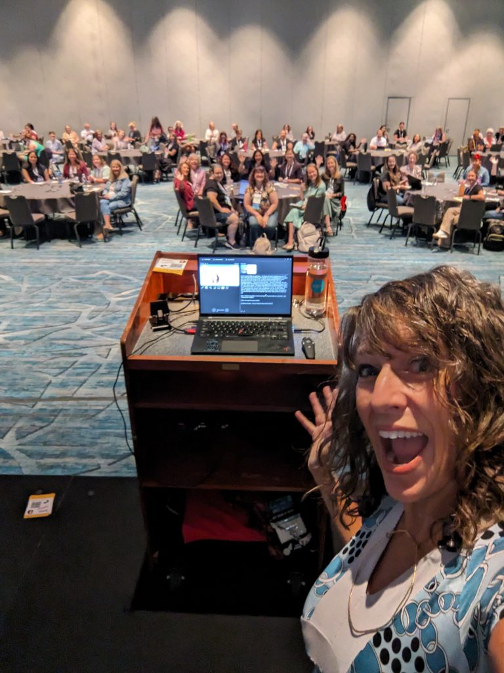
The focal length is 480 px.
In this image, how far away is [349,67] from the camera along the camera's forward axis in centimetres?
1773

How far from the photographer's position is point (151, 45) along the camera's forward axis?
57.0 feet

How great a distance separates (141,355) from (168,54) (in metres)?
18.8

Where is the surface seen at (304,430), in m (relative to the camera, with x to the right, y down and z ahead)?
(0.27, 0.49, 2.49)

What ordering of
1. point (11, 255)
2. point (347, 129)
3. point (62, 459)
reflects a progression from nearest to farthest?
point (62, 459) → point (11, 255) → point (347, 129)

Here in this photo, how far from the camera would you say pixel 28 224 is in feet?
24.4

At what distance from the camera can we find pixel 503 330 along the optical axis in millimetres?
954

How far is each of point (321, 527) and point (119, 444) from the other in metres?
1.67

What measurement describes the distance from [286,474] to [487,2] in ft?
66.3

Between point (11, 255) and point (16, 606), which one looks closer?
point (16, 606)

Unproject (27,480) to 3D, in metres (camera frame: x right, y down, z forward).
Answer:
(-1.46, 0.93, 3.11)

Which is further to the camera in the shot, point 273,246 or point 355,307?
point 273,246

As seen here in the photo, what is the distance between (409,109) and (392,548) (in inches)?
796

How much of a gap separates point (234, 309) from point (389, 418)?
156cm

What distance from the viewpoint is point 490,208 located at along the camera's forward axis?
8.41 meters

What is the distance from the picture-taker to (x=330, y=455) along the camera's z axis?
139 centimetres

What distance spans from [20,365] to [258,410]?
3.07m

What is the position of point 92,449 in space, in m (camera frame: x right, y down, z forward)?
(-1.12, 0.79, 3.36)

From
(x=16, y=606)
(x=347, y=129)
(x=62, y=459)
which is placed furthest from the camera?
(x=347, y=129)

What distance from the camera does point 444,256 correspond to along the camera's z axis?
7559mm

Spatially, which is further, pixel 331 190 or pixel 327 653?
pixel 331 190

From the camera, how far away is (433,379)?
0.95m

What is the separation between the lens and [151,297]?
2580 millimetres
